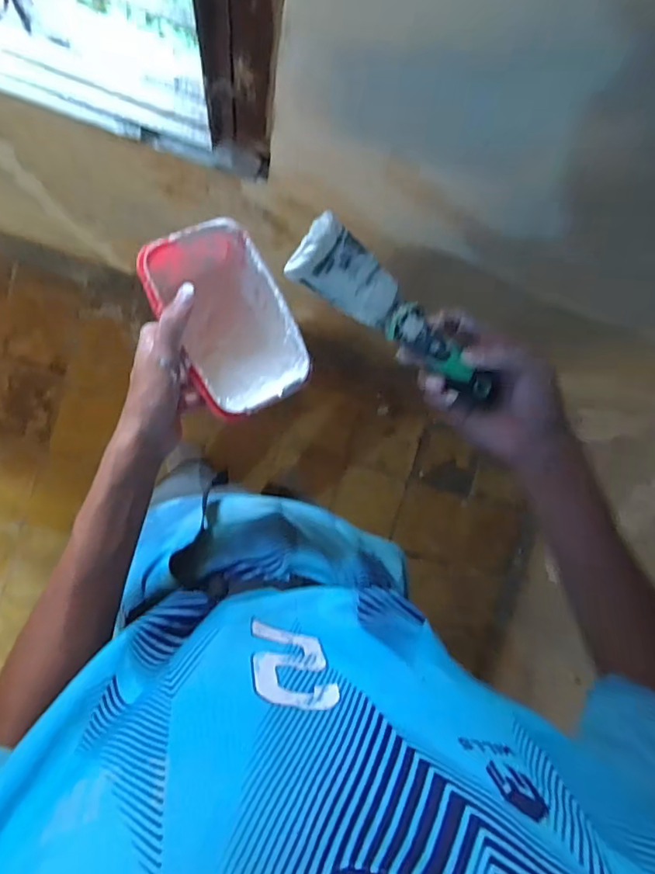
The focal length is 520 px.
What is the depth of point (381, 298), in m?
0.382
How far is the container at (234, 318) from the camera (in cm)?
47.5
